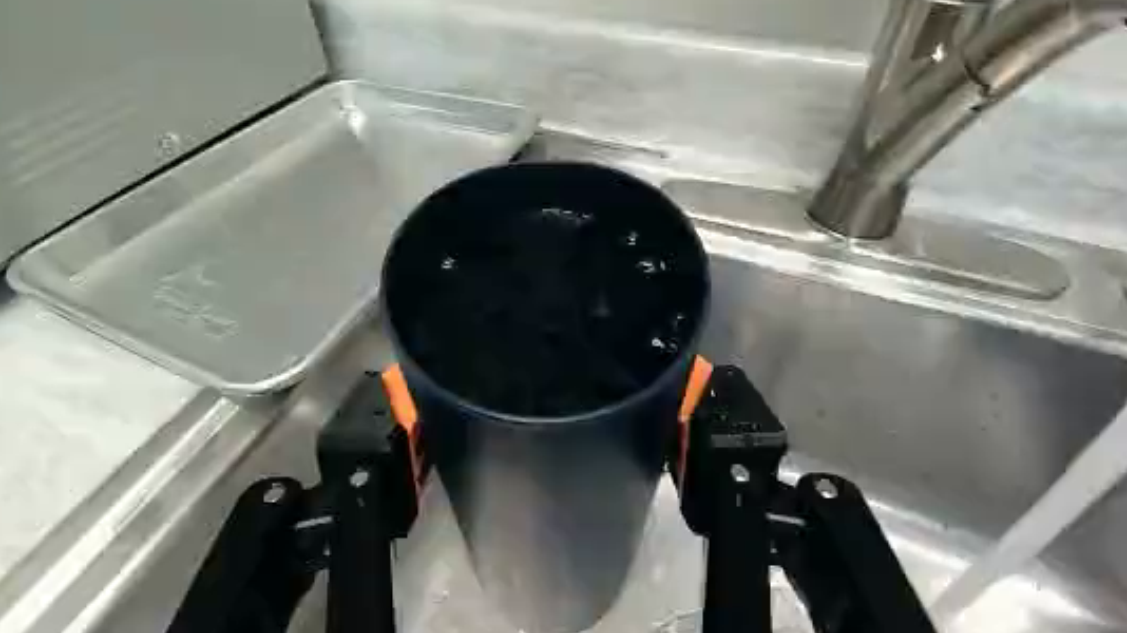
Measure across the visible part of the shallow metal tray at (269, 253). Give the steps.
True span ≈ 33.5 cm
Opposite edges: (116, 340), (524, 109)
Span in pixels = √((524 - 116)² + (340 - 109)²) = 469 px
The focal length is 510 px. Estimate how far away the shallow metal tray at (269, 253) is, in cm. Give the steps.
Distance = focal length · true span / span in pixels = 510 · 33.5 / 469 = 36.4 cm
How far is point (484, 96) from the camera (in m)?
0.493
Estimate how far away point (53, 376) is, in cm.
28.0
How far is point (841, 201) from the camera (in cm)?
32.4
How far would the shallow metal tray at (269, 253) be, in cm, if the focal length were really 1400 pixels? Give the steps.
Distance = focal length · true span / span in pixels = 1400 · 33.5 / 469 = 100.0 cm
